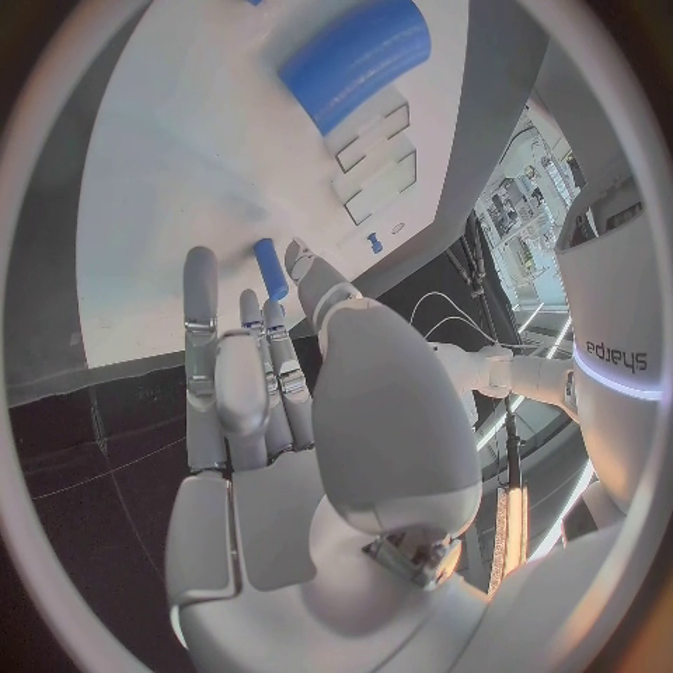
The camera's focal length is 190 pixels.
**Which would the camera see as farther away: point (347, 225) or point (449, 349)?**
Point (449, 349).

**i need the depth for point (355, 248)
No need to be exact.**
253 millimeters.

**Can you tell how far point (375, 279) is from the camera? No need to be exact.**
488 millimeters.

